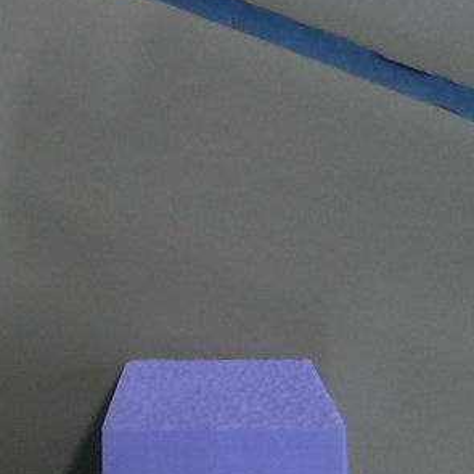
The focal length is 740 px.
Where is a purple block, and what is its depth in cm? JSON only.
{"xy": [222, 449], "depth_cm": 18.1}
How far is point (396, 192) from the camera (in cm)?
24.2
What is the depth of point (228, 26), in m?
0.242
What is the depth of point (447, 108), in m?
0.242
